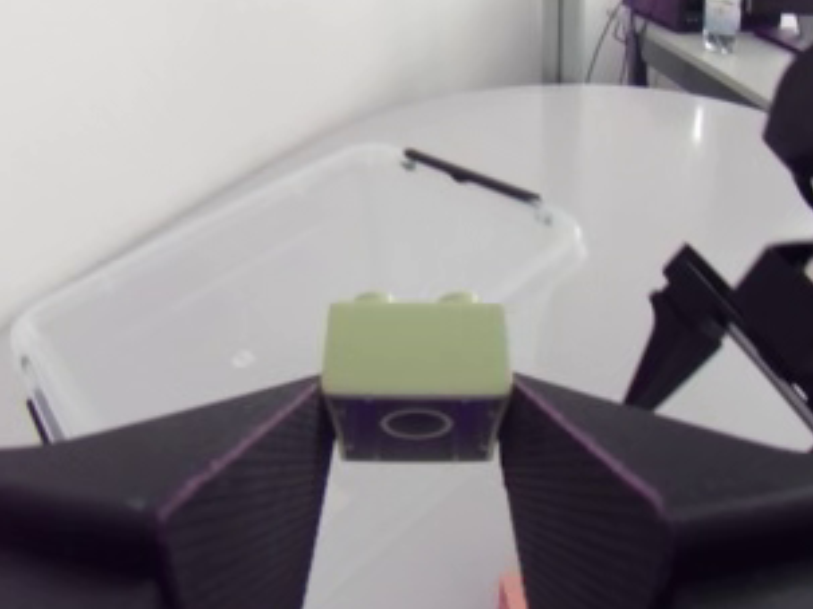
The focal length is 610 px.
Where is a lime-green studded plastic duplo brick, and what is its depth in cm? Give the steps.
Location: (417, 358)
Edges: (323, 379), (511, 379)
Size in the image = 511 - 323 = 188 px
True size: about 2.9 cm
Depth = focal length * true size / size in the image = 610 * 2.9 / 188 = 9.4 cm
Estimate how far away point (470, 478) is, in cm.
38.9
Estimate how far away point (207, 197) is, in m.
0.772
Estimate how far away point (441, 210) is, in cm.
39.9
